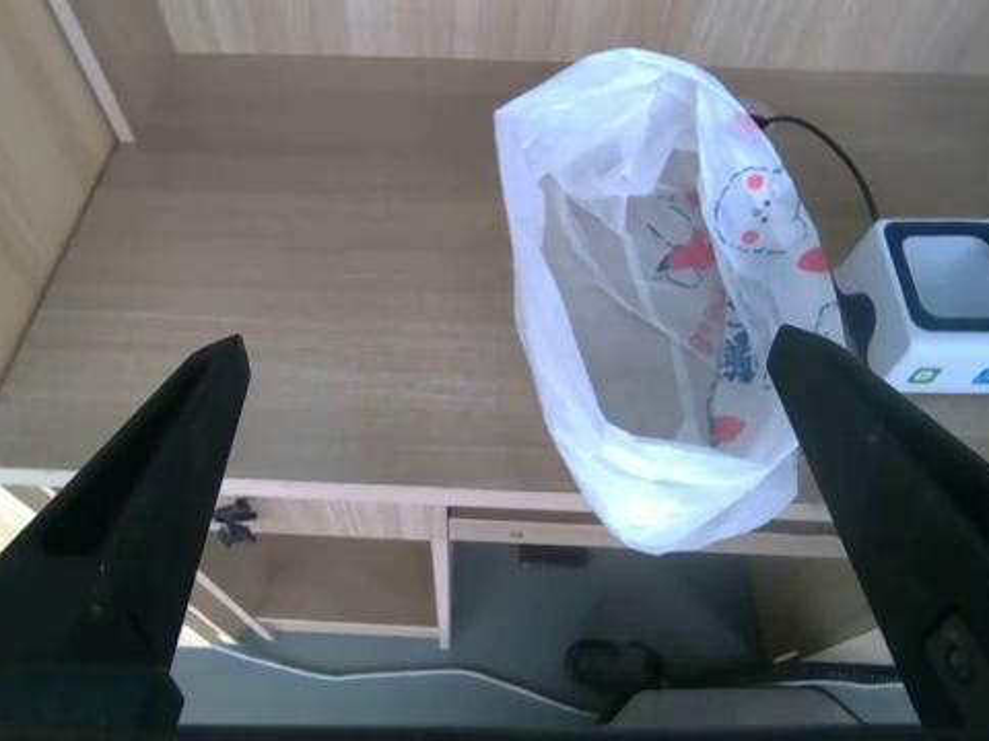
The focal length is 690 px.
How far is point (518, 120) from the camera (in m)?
0.48
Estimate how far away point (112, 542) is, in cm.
8.3
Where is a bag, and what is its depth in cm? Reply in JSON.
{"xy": [670, 260], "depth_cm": 54.6}
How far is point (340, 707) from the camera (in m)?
1.03
